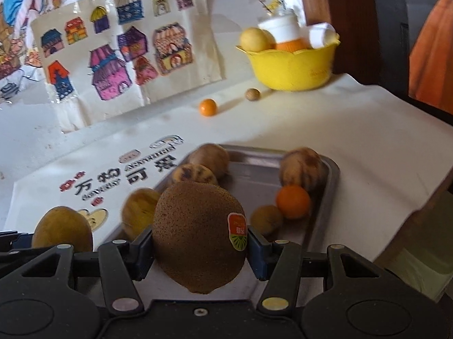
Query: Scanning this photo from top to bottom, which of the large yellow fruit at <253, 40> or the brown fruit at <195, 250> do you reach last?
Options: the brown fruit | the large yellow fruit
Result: the brown fruit
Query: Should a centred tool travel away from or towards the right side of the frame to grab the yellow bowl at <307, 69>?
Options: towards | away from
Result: towards
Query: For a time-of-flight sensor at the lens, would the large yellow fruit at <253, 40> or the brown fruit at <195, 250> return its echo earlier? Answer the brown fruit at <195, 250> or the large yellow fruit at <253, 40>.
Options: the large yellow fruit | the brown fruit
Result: the brown fruit
